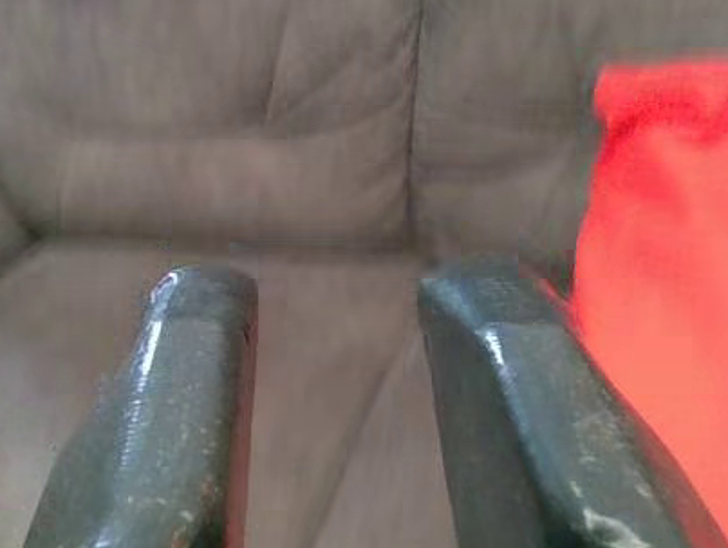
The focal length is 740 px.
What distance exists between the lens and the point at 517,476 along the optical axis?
65 mm

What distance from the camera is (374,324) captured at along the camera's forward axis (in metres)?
0.624

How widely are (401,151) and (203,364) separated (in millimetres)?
619

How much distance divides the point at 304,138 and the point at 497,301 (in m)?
0.621

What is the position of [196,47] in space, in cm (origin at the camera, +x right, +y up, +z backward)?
(-15.9, 21.5, -68.0)

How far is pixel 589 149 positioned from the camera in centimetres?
59.4

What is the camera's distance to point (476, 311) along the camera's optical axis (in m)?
0.079

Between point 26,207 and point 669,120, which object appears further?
point 26,207

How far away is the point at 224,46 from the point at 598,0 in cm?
32.5

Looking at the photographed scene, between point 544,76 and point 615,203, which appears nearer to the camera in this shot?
point 615,203

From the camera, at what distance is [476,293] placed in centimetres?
8.4

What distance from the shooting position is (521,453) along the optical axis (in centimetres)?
6.4

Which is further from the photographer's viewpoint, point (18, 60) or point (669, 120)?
point (18, 60)

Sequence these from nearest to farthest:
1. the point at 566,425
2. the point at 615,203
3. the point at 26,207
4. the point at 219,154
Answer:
1. the point at 566,425
2. the point at 615,203
3. the point at 219,154
4. the point at 26,207

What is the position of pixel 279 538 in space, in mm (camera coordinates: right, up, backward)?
(-54, -165, -463)

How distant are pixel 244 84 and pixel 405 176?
0.174 m

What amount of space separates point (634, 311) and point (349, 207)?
33.1 centimetres

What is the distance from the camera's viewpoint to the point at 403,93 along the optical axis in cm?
65.4

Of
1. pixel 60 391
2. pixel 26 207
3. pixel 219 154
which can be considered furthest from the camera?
pixel 26 207

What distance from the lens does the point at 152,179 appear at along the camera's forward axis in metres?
0.737

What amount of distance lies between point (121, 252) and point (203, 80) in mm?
211

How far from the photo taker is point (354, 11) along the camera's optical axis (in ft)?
2.090

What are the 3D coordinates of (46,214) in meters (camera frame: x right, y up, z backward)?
(-0.361, 0.068, -0.805)
